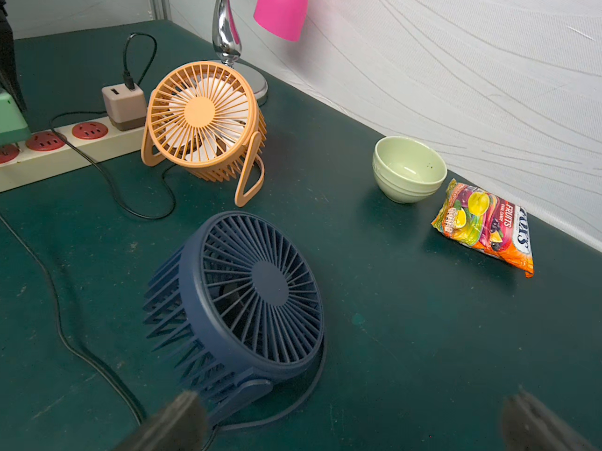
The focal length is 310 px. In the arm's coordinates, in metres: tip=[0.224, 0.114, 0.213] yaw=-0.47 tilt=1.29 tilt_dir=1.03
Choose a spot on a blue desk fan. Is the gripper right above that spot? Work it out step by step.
Blue desk fan: at (248, 300)
Where the gripper would land: below the picture
Error right in the picture ≈ -0.053 m
Error up in the picture ≈ 0.098 m
Picture right, in the arm's axes = (cos(yaw), sin(yaw)) = (cos(-0.47), sin(-0.47)) = (0.892, -0.453)
Picture up, in the arm's axes = (-sin(yaw), cos(yaw)) = (0.453, 0.892)
Move = error right × picture right + error up × picture up = -0.053 × (0.892, -0.453) + 0.098 × (0.453, 0.892) = (-0.003, 0.111) m
New position = tip + move = (0.224, 0.114) + (-0.003, 0.111) = (0.221, 0.225) m
Length of the move = √((-0.003)² + 0.111²) = 0.111 m
Lined up (within 0.02 m)? 0.111 ≥ 0.02, so no
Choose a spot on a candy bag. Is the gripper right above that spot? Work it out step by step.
Candy bag: at (486, 224)
Where the gripper would land: below the picture
Error right in the picture ≈ 0.242 m
Error up in the picture ≈ 0.315 m
Picture right, in the arm's axes = (cos(yaw), sin(yaw)) = (cos(-0.47), sin(-0.47)) = (0.892, -0.453)
Picture up, in the arm's axes = (-sin(yaw), cos(yaw)) = (0.453, 0.892)
Move = error right × picture right + error up × picture up = 0.242 × (0.892, -0.453) + 0.315 × (0.453, 0.892) = (0.359, 0.171) m
New position = tip + move = (0.224, 0.114) + (0.359, 0.171) = (0.583, 0.285) m
Length of the move = √(0.359² + 0.171²) = 0.398 m
Lined up (within 0.02 m)? 0.398 ≥ 0.02, so no
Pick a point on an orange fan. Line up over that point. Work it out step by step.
Orange fan: at (200, 111)
Where the gripper would land: below the picture
Error right in the picture ≈ -0.166 m
Error up in the picture ≈ 0.340 m
Picture right, in the arm's axes = (cos(yaw), sin(yaw)) = (cos(-0.47), sin(-0.47)) = (0.892, -0.453)
Picture up, in the arm's axes = (-sin(yaw), cos(yaw)) = (0.453, 0.892)
Move = error right × picture right + error up × picture up = -0.166 × (0.892, -0.453) + 0.340 × (0.453, 0.892) = (0.006, 0.378) m
New position = tip + move = (0.224, 0.114) + (0.006, 0.378) = (0.230, 0.492) m
Length of the move = √(0.006² + 0.378²) = 0.378 m
Lined up before moving (within 0.02 m)? 0.378 ≥ 0.02, so no
